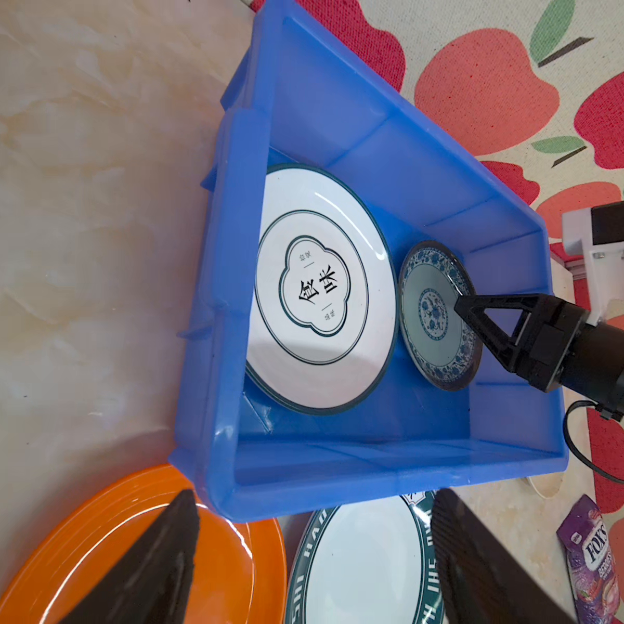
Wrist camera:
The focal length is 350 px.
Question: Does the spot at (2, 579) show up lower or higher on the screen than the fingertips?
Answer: Lower.

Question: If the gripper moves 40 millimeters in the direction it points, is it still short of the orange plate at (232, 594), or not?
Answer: Yes.

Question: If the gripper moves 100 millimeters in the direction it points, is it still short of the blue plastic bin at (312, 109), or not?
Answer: Yes.

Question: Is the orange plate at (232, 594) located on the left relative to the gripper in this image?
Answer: Yes.

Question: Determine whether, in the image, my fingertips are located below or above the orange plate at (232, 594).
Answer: Above.

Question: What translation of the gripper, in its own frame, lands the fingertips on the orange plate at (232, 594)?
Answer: 51 millimeters to the left; 158 millimeters down; 57 millimeters forward.

